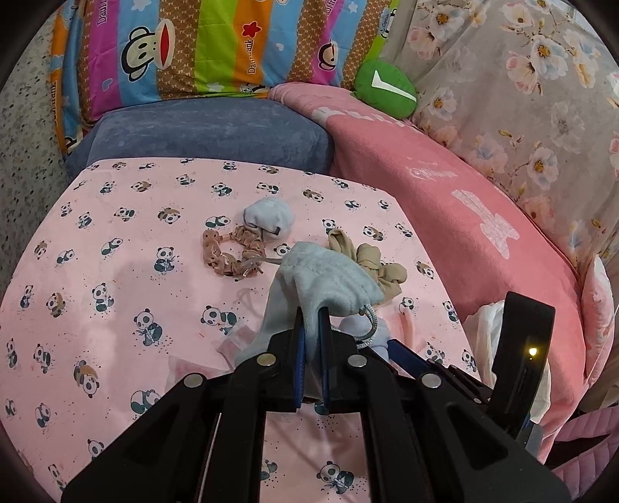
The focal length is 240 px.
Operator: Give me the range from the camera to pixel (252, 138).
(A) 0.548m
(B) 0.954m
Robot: (A)
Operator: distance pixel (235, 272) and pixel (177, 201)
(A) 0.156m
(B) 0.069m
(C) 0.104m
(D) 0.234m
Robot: (A)
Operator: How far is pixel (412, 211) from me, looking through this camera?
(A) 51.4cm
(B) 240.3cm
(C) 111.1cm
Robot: (A)
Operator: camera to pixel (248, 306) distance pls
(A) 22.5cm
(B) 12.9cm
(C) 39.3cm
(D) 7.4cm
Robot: (A)
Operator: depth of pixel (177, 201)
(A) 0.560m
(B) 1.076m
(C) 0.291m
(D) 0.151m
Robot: (C)
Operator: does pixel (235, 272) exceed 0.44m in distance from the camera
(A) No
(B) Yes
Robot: (A)
